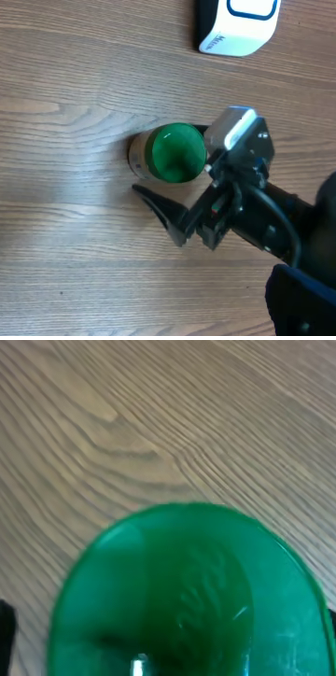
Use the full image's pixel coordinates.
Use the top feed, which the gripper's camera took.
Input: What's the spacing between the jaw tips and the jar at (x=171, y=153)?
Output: Estimated at 23.8 centimeters.
